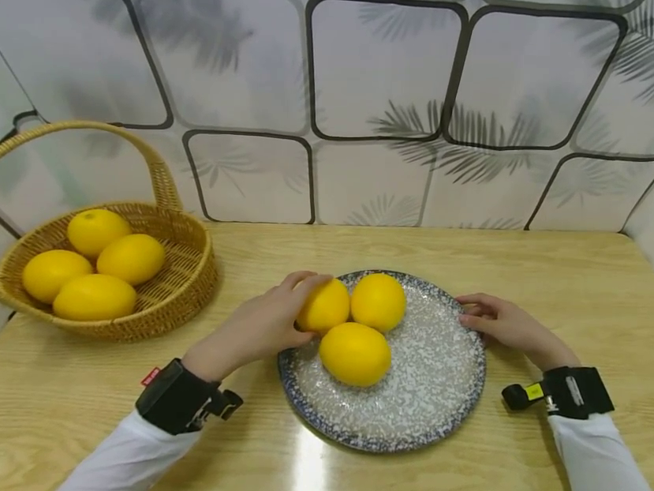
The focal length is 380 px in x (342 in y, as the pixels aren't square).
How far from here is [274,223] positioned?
714mm

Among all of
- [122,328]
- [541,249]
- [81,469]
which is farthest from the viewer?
[541,249]

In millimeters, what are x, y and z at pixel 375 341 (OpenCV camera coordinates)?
(59, 128, 455)

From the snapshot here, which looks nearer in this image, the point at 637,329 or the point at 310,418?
the point at 310,418

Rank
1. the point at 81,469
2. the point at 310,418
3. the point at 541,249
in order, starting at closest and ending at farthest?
1. the point at 81,469
2. the point at 310,418
3. the point at 541,249

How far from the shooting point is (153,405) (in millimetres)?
349

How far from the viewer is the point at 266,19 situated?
45.6cm

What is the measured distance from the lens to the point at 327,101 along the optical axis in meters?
0.524

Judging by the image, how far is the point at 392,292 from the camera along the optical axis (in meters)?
0.508

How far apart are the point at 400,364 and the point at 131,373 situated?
34.2cm

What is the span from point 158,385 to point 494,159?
0.544 metres

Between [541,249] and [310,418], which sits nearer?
[310,418]

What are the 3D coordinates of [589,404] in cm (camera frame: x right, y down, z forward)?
(27.6, 18.6, 37.3)

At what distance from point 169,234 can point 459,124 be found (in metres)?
0.492

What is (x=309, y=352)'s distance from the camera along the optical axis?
1.685ft

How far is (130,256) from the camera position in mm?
553

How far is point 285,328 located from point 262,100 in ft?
1.127

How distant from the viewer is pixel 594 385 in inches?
15.14

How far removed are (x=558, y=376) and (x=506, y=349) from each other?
0.103 m

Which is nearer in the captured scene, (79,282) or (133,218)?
(79,282)

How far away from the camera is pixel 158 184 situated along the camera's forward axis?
0.588 metres

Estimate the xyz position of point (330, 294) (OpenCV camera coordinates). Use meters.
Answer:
(0.006, 0.070, 0.494)

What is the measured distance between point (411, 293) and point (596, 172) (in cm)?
36.8
